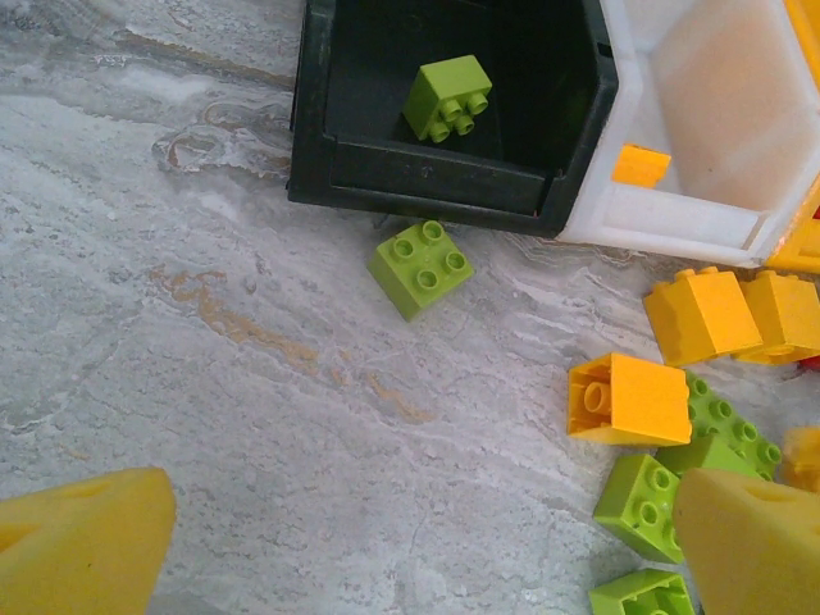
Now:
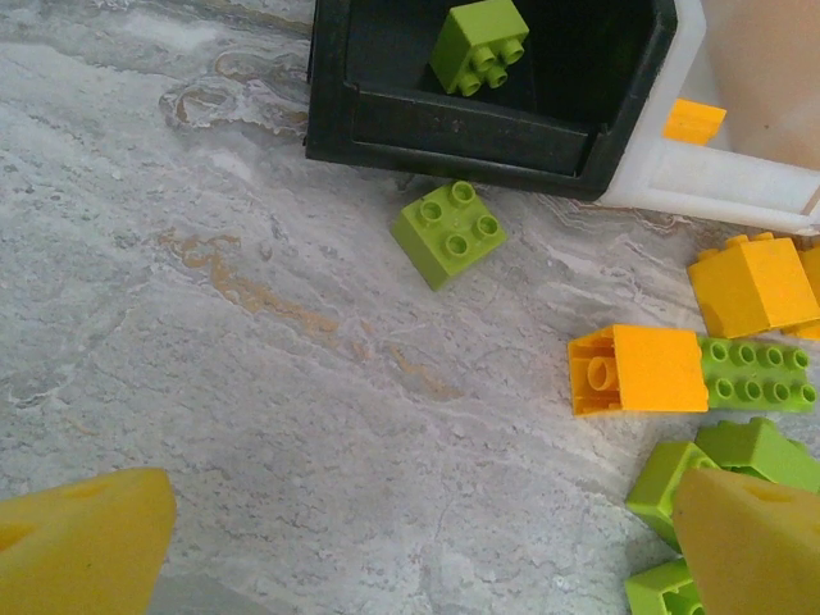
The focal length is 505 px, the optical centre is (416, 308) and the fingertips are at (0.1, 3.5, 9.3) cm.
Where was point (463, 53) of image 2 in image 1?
[432, 105]
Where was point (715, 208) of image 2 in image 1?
[664, 244]
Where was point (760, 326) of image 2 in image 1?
[708, 351]
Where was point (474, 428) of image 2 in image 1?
[445, 449]
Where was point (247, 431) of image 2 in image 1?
[231, 454]
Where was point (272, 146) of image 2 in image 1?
[257, 189]
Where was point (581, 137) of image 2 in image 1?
[539, 181]
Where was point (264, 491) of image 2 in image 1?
[247, 511]
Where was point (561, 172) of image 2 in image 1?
[522, 212]
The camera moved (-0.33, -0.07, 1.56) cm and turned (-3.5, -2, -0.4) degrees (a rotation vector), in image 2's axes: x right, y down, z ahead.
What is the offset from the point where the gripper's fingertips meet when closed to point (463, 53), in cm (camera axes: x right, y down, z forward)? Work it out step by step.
Same point in image 1: (432, 105)
Lens distortion: small, but the shift is too small to rely on once the turn is undone
Estimated depth ~ 20.9 cm
Right of the camera ~ 2.0 cm
Down from the camera ~ -10.7 cm
From the fingertips = (right, down, depth) - fingertips = (2.0, -10.7, 20.9) - (0.1, 3.5, 9.3) = (1.9, -14.2, 11.6) cm
Is that point where the fingertips would close? no
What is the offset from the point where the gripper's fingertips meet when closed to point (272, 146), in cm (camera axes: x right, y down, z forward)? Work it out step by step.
Same point in image 1: (257, 189)
Lens distortion: small
With the camera's turn undone = (257, 189) rotated by (3.5, 2, 0.4) degrees = (275, 156)
Disparity in y = 156 - 146 = 10 px
Pixels from centre = 156 - 308 = -152 px
Depth = (focal length * move down - pixels from centre * move ahead) / disparity = (505 * (-0.07) - (-152) * 1.56) / 10 = (-35.35 - (-237.12)) / 10 = 201.77 / 10 = 20.2 cm
Right of the camera = (x - centre x) * depth / focal length = (272 - 416) * 20.2 / 505 = -5.8 cm
Down from the camera = (y - centre y) * depth / focal length = (146 - 308) * 20.2 / 505 = -6.5 cm
From the fingertips = (right, down, depth) - fingertips = (-5.8, -6.5, 20.2) - (0.1, 3.5, 9.3) = (-5.9, -10.0, 10.9) cm
Is that point where the fingertips would close? no
